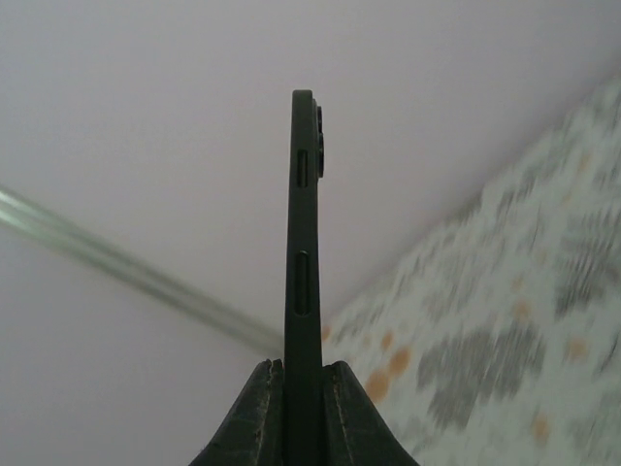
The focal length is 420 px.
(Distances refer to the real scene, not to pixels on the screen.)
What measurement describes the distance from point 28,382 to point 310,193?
443mm

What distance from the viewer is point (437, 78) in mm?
425

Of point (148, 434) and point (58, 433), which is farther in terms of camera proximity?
point (148, 434)

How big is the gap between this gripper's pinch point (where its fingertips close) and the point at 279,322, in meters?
0.560

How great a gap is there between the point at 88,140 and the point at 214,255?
0.211m

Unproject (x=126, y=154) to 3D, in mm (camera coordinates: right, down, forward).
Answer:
(-216, -92, 483)

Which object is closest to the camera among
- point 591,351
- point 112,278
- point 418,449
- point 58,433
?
point 591,351

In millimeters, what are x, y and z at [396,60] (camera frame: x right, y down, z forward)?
(84, -170, 416)

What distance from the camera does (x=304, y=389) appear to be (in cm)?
8.0

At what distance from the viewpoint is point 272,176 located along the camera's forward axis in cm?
49.5

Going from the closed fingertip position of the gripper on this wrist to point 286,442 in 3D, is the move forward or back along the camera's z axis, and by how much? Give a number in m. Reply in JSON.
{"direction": "back", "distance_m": 0.021}

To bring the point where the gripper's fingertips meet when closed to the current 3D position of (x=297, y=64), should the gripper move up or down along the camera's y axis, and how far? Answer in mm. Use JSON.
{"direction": "up", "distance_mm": 203}

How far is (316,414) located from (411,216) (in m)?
0.466

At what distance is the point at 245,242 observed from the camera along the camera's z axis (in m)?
0.554

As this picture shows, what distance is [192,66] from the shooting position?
1.385 ft

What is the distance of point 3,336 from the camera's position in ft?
1.389

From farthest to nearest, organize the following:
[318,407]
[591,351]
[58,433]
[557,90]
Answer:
[557,90] > [58,433] > [591,351] > [318,407]

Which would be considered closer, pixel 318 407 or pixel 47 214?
pixel 318 407

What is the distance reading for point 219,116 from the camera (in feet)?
1.484

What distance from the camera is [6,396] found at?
0.392 m

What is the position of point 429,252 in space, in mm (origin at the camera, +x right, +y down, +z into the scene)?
(141, 24, 505)

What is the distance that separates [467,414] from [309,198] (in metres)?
0.311

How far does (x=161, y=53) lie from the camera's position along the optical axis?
1.368ft

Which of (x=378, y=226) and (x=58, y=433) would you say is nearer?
(x=58, y=433)

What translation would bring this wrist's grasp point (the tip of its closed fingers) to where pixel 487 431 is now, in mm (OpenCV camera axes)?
(138, 118, 231)

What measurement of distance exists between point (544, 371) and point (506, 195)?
7.73 inches

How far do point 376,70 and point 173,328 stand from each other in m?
0.410
